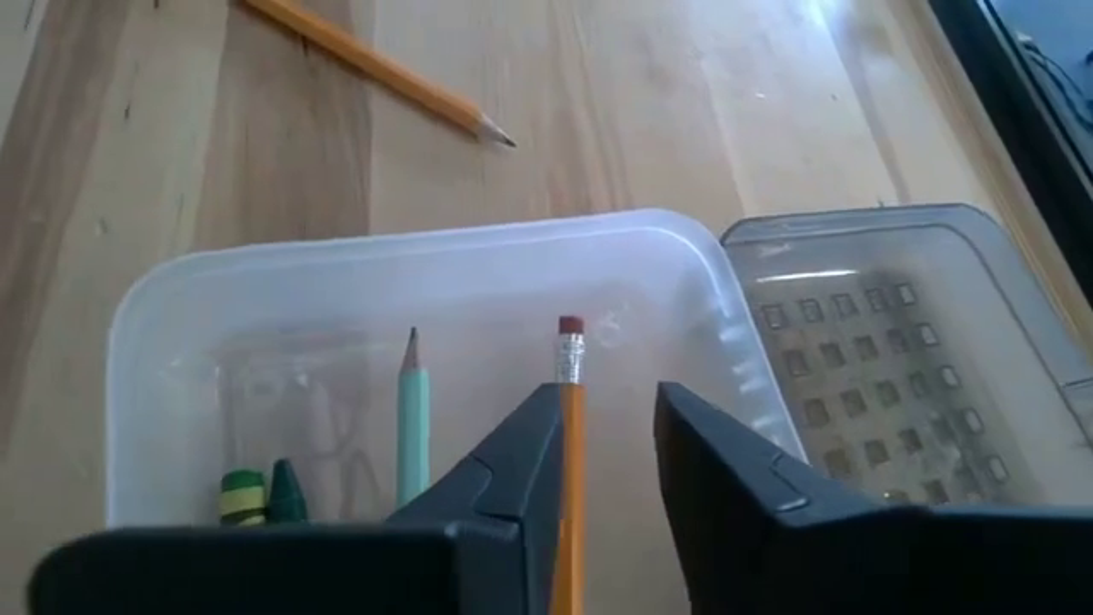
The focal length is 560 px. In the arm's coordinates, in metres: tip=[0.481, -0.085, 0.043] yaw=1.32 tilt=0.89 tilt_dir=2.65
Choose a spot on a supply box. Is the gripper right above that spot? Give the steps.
Supply box: at (342, 325)
Where the gripper would land: (549, 454)
Gap right in the image ≈ -0.056 m
Gap up in the image ≈ 0.027 m
Image right, in the arm's axes = (cos(yaw), sin(yaw)) = (cos(1.32), sin(1.32)) = (0.248, 0.969)
Image up, in the arm's axes = (-sin(yaw), cos(yaw)) = (-0.969, 0.248)
Move = gap right * image right + gap up * image up = -0.056 * (0.248, 0.969) + 0.027 * (-0.969, 0.248) = (-0.040, -0.048) m
Target = tip + move = (0.481, -0.085) + (-0.040, -0.048) = (0.441, -0.133) m
Length of the move = sqrt((-0.040)^2 + (-0.048)^2) = 0.062 m
Lined up (within 0.02 m)? 0.062 >= 0.02, so no
